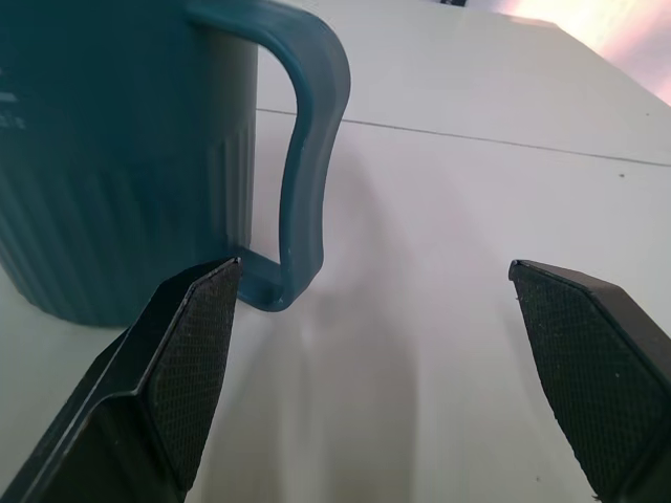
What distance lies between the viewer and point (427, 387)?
5.03 inches

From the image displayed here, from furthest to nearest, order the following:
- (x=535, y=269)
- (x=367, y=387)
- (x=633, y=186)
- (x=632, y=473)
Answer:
(x=633, y=186)
(x=367, y=387)
(x=535, y=269)
(x=632, y=473)

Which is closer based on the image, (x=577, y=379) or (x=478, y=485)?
(x=577, y=379)

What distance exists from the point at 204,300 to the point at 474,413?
8.9 cm

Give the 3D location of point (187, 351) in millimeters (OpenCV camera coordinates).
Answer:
(-23, 17, 68)

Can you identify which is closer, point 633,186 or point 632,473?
point 632,473

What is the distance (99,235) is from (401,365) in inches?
3.72

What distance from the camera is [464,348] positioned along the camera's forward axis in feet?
0.456

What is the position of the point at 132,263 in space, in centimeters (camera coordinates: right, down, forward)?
(-5.2, 0.3, 10.8)

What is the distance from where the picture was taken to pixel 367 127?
0.259m

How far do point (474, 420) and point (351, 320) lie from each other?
49 millimetres

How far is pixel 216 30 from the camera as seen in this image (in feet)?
0.257

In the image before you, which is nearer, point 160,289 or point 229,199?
point 160,289

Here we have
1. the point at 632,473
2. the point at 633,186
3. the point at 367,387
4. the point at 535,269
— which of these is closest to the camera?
the point at 632,473

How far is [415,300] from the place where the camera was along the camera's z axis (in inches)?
6.04

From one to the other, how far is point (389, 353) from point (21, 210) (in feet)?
0.353

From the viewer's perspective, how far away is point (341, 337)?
13.7 centimetres

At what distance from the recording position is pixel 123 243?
0.102 meters

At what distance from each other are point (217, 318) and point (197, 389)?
15 millimetres

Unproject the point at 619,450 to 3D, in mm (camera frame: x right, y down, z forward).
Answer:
(45, 31, 64)

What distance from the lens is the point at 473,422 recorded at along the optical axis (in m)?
0.120

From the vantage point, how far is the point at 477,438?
4.59 inches
